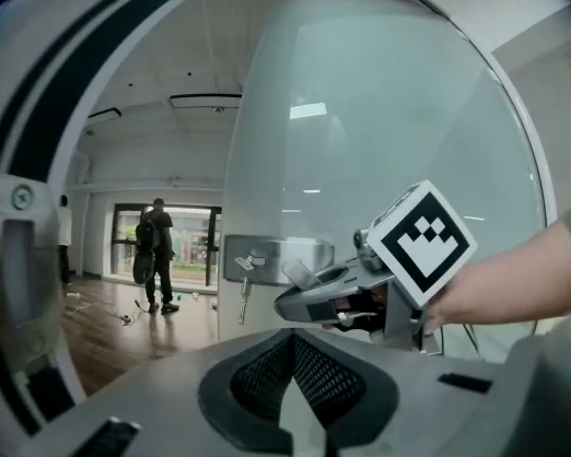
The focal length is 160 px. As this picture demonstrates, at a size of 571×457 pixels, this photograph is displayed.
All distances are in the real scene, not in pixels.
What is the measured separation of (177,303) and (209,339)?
131.5 cm

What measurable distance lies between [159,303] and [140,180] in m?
2.642

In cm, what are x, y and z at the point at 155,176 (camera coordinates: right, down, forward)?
(-274.7, -116.4, 296.5)

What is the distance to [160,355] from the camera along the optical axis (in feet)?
3.354

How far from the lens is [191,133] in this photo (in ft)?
10.108

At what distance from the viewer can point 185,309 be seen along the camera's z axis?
2.158m

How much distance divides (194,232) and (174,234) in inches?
19.32

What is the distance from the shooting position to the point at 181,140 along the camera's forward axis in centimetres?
305.0

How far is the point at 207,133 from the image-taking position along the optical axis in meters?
3.134

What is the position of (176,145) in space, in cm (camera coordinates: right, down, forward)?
(-232.0, -182.0, 303.7)

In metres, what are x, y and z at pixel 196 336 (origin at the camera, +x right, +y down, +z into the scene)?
(-1.024, 1.199, 1.504)

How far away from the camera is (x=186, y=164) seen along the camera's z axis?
3068 millimetres

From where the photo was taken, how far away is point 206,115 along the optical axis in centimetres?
262.0

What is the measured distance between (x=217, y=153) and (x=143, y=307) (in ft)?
10.206

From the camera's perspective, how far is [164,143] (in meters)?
2.994

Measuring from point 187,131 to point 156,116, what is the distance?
706mm

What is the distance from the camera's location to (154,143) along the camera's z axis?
2957 millimetres
